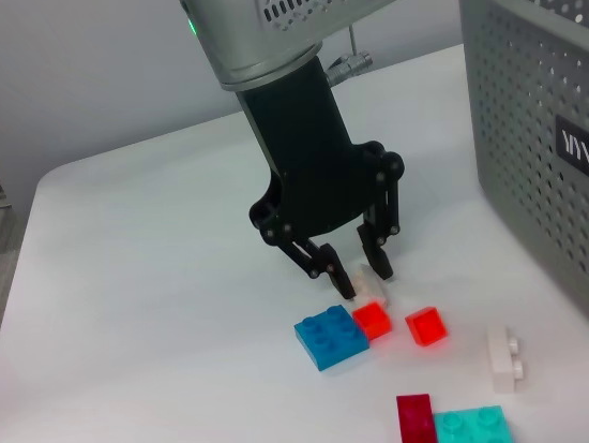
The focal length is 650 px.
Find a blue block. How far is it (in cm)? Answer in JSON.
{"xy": [330, 336], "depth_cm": 36.4}
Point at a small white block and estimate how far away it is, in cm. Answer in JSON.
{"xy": [507, 368], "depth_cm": 31.4}
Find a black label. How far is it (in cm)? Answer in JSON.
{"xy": [571, 137], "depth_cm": 29.5}
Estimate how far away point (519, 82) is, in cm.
32.8
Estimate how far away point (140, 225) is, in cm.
53.3
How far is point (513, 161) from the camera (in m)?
0.366
